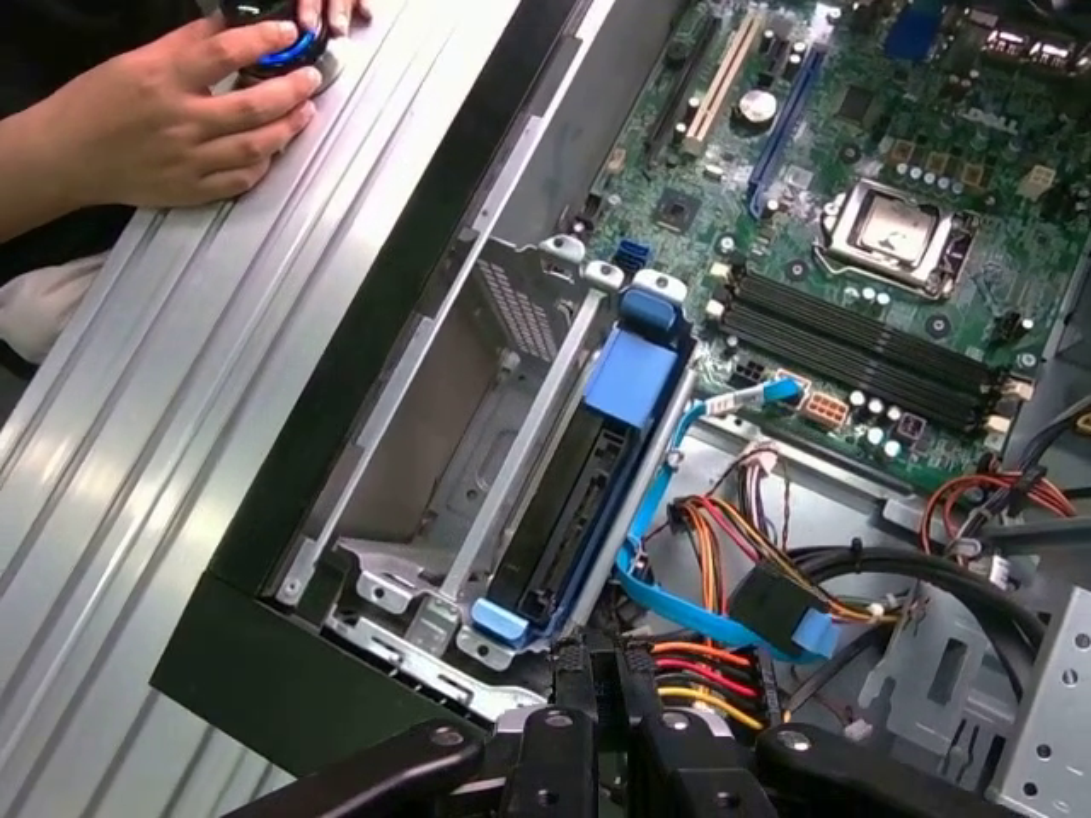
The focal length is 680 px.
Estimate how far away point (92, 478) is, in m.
0.396
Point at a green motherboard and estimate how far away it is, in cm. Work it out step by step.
Pixel: (790, 115)
Endpoints: (624, 126), (1065, 294)
Apparent span = √((1065 − 624)² + (294 − 126)²) = 472 px
Physical span ≈ 24.6 cm
Depth = focal length × physical span / apparent span = 680 × 24.6 / 472 = 35.4 cm
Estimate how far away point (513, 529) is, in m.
0.213
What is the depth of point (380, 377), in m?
0.204
